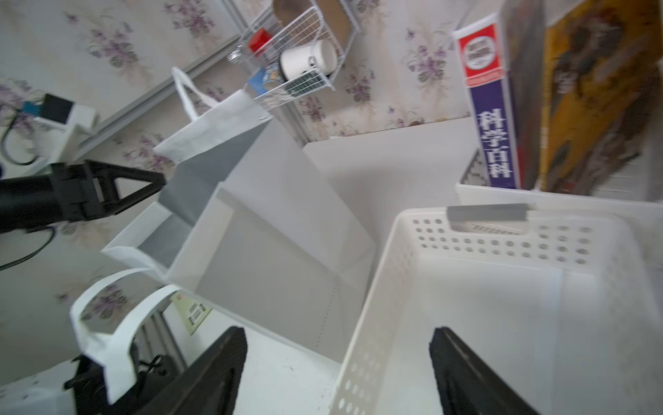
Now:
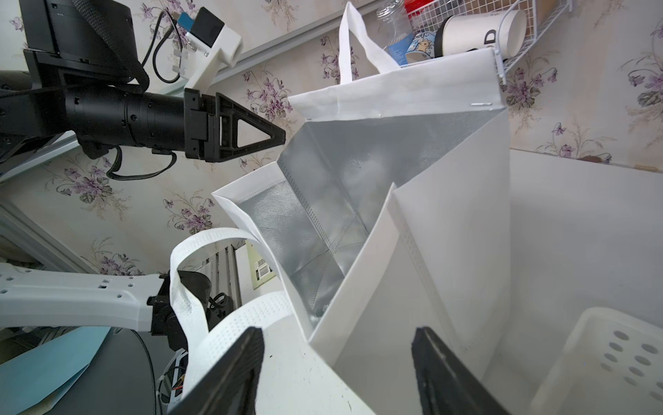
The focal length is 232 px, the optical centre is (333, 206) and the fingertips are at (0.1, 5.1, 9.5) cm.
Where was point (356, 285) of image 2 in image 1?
[200, 241]
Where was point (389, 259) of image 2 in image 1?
[228, 224]
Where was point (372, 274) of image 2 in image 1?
[213, 233]
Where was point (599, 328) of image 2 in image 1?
[406, 223]
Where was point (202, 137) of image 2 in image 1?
[80, 200]
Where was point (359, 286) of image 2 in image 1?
[203, 242]
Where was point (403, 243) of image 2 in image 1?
[240, 215]
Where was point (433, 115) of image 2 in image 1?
[250, 130]
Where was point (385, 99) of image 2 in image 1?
[217, 130]
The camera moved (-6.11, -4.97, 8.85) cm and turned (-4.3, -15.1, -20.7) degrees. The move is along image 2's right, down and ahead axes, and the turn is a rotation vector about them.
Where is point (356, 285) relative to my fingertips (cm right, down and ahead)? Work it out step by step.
Same point in image 1: (200, 241)
Lens distortion: small
Corrected for the turn = (200, 241) rotated by (4.3, 15.1, 20.7) degrees = (271, 187)
Parallax in y = 187 - 285 = -98 px
Pixels from centre = 187 - 206 = -19 px
Depth = (focal length * move down - pixels from centre * move ahead) / parallax = (232 * (-4.97) - (-19) * 8.85) / (-98) = (-1153.04 - (-168.15)) / (-98) = -984.89 / (-98) = 10.0 cm
Right of the camera ≈ 1.0 cm
Down from the camera ≈ 3.2 cm
Offset = (right, down, depth) - fingertips = (1.0, 3.2, 10.0) - (0.1, 5.1, 9.5) = (0.9, -1.9, 0.5) cm
Between the fingers? maybe
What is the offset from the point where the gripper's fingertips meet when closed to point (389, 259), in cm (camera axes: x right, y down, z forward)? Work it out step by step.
Same point in image 1: (228, 224)
Lens distortion: small
Corrected for the turn = (228, 224) rotated by (4.3, 15.1, 20.7) degrees = (297, 181)
Parallax in x = 297 - 389 = -92 px
Pixels from centre = 297 - 333 = -36 px
Depth = (focal length * move right - pixels from centre * move ahead) / parallax = (232 * (-6.11) - (-36) * 8.85) / (-92) = (-1417.52 - (-318.6)) / (-92) = -1098.92 / (-92) = 11.9 cm
Right of the camera = (x - centre x) * depth / focal length = (389 - 333) * 11.9 / 232 = 2.9 cm
Down from the camera = (y - centre y) * depth / focal length = (259 - 206) * 11.9 / 232 = 2.7 cm
Offset = (right, down, depth) - fingertips = (2.9, 2.7, 11.9) - (0.1, 5.1, 9.5) = (2.8, -2.4, 2.4) cm
Between the fingers? no
